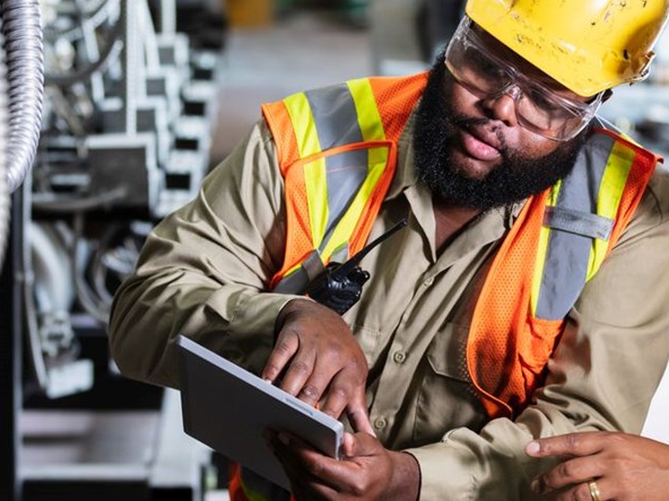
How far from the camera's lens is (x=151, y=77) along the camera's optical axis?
5680 mm

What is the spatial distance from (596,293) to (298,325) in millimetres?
496

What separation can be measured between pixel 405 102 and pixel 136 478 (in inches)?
65.0

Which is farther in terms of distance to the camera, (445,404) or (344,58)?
(344,58)

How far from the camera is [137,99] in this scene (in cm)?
487

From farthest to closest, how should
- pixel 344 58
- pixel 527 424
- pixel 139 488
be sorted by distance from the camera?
pixel 344 58, pixel 139 488, pixel 527 424

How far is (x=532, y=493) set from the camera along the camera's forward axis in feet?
7.69

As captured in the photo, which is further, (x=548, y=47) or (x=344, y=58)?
(x=344, y=58)

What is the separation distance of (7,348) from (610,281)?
146 centimetres

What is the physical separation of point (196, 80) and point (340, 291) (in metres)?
5.35

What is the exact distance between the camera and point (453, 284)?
8.34 ft

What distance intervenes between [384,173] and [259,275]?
0.26 m

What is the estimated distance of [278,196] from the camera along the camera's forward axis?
2546 millimetres

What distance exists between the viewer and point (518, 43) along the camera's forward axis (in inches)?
98.0

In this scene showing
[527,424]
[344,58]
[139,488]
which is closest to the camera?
[527,424]

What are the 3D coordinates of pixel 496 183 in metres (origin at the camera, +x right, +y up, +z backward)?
(0.25, 0.10, -2.51)

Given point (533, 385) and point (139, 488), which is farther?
point (139, 488)

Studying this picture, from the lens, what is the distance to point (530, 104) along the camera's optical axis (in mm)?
2502

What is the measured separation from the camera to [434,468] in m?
2.29

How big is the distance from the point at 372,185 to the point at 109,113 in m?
2.31

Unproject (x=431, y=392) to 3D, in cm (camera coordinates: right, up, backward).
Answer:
(15, -22, -253)

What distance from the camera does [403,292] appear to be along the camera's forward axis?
2537 millimetres

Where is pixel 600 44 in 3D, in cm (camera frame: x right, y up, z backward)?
(42, 32, -250)
